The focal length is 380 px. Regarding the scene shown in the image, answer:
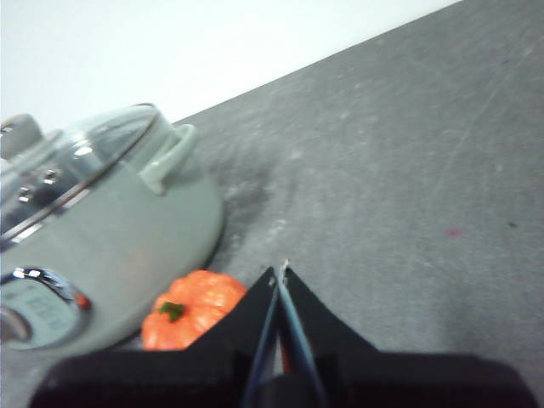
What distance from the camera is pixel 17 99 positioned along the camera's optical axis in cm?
91.1

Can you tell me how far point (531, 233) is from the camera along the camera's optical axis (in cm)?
24.7

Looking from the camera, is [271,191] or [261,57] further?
[261,57]

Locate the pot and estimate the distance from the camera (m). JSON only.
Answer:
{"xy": [111, 230], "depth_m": 0.295}

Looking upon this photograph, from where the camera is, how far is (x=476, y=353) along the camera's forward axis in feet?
0.679

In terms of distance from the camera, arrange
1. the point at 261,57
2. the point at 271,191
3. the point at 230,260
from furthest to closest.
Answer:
the point at 261,57, the point at 271,191, the point at 230,260

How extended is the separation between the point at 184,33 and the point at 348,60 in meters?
0.333

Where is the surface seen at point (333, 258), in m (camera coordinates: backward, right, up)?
(-0.311, 0.045, -0.046)

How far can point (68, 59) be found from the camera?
83.1 centimetres

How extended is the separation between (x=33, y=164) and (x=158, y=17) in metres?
0.517

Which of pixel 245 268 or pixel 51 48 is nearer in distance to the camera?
pixel 245 268

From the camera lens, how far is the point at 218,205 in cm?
39.6

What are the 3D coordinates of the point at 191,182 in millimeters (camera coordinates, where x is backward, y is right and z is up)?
(-358, -82, 19)

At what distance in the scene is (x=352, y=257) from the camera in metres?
0.302

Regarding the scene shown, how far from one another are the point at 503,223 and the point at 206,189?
0.841 feet

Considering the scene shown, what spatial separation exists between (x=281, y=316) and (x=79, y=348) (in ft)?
0.913

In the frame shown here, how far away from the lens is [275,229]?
0.379 meters

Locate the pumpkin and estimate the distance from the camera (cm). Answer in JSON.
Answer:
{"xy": [189, 310], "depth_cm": 26.1}

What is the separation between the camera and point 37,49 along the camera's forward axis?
32.38 inches
